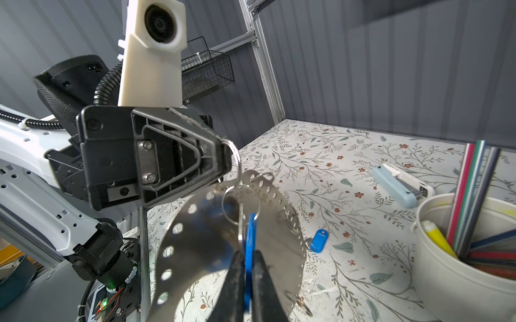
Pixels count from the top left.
<question>In photo terms, if a rope tied to the stapler is pulled leftwards, does the stapler move toward the centre or away from the centre? Return JSON.</question>
<answer>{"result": "toward the centre"}</answer>
<question>If the blue tag seen at 321,235 tows the stapler behind it, which way is the pair heading in the image, right or left? Return JSON.</question>
<answer>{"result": "left"}</answer>
